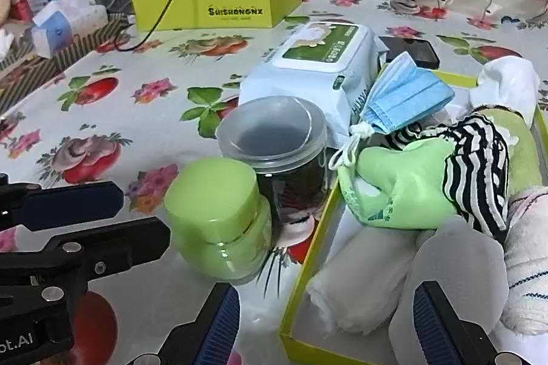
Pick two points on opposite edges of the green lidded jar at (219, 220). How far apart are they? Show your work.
Actual span ≈ 7.5 cm
Edges: (204, 158), (236, 284)
Span in pixels = √((236 - 204)² + (284 - 158)²) = 130 px
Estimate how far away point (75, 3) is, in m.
0.543
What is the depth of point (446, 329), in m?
0.090
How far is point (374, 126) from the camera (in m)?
0.247
